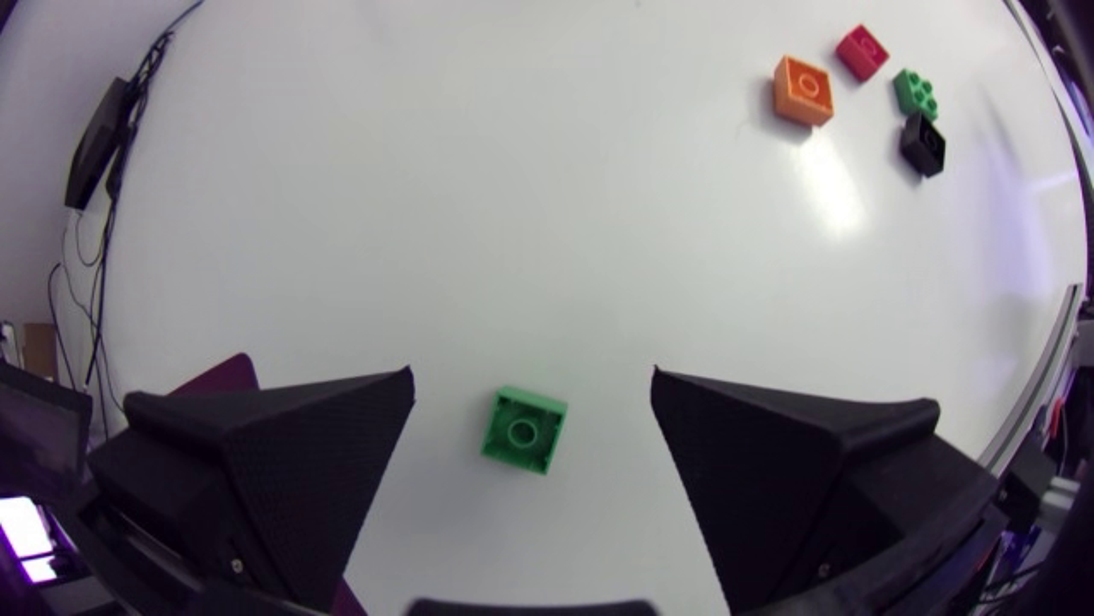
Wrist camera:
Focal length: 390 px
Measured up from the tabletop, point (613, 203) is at 0 millimetres.
